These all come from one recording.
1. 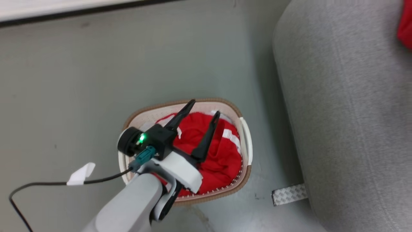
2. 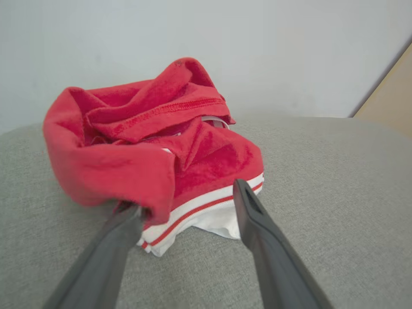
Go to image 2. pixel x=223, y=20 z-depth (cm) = 49
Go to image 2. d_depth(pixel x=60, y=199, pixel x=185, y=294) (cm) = 4
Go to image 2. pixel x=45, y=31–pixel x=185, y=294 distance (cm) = 47
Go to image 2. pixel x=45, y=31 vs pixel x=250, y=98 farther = pixel x=250, y=98
